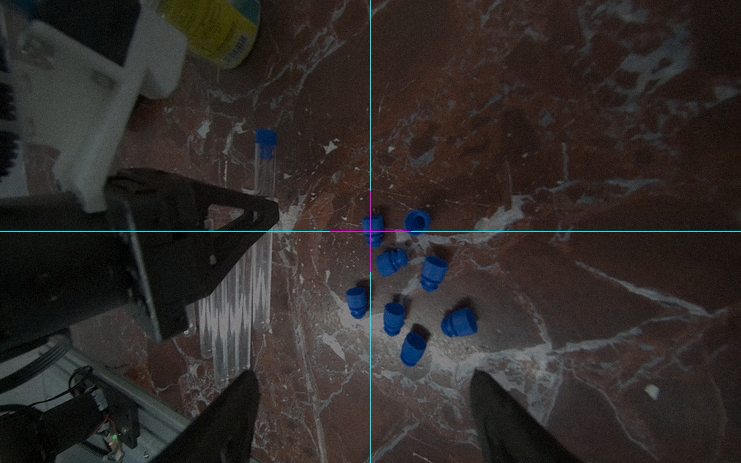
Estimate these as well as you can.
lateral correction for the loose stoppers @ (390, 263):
right
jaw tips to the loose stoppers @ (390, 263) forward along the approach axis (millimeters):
93
